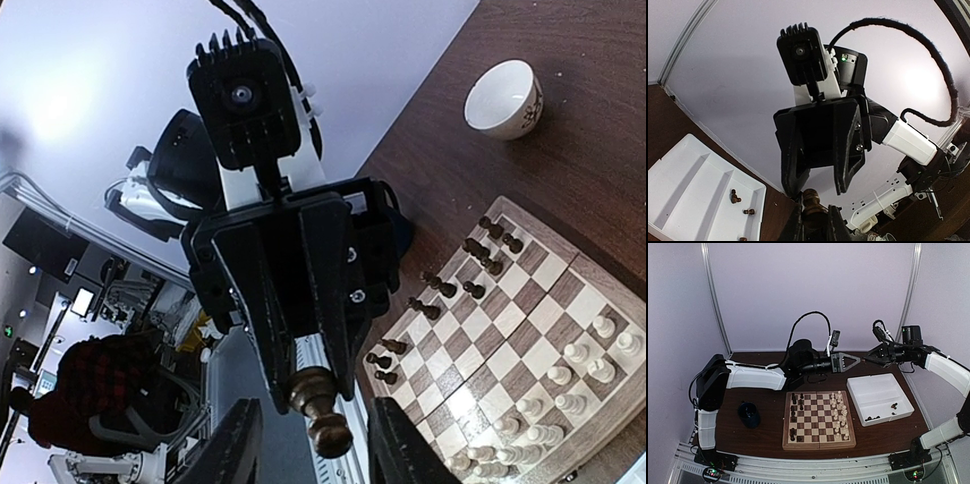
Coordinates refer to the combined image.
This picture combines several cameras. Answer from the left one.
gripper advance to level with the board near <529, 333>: 0.176 m
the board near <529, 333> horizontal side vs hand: Right
